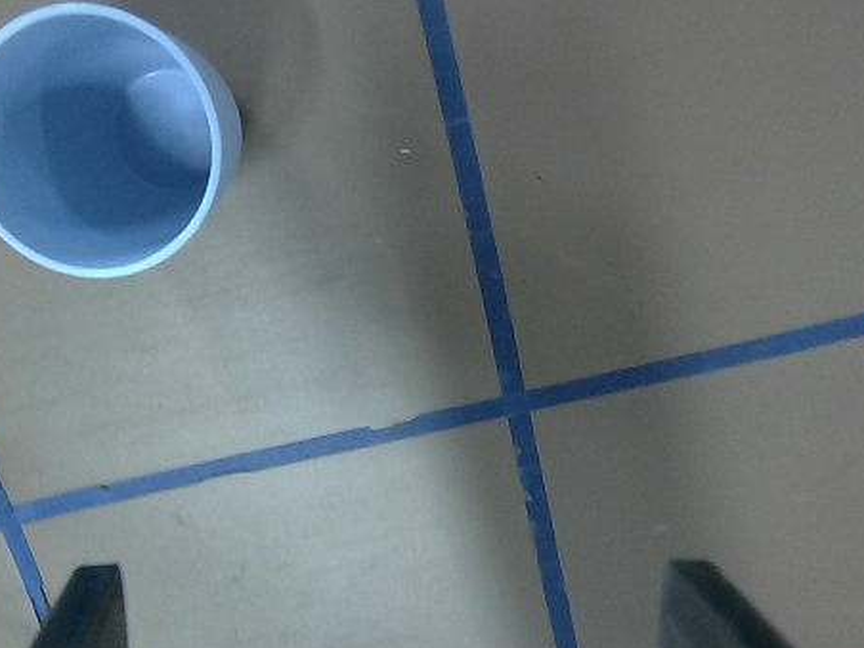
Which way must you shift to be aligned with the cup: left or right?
left

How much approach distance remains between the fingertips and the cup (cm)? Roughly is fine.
21 centimeters

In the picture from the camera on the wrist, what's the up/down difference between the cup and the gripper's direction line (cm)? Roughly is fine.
9 centimeters up

